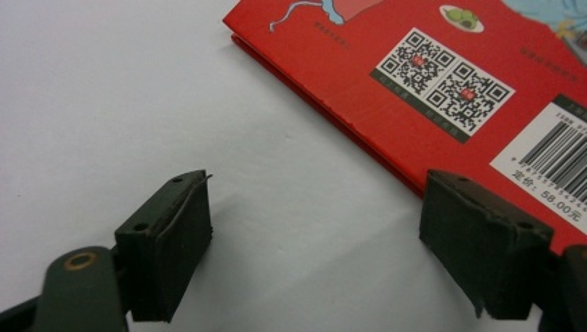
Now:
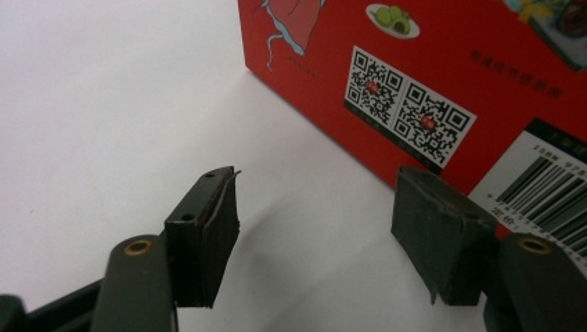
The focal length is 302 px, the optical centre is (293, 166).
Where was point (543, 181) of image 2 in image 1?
on the gripper
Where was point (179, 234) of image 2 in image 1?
on the gripper
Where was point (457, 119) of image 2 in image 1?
on the gripper
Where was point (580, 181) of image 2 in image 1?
on the gripper
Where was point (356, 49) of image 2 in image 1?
moved
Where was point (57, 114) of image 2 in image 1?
out of view
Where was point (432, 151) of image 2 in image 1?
on the gripper
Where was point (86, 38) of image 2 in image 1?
out of view
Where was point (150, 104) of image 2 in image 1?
out of view
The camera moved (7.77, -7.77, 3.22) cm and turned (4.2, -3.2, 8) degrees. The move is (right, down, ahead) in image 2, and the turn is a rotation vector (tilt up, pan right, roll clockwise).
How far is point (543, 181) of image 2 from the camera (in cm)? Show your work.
Match in image 1: it moves with the camera, so can't triangulate
Depth ≈ 6.3 cm
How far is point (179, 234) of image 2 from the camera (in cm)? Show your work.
Match in image 1: it moves with the camera, so can't triangulate
Depth ≈ 6.5 cm
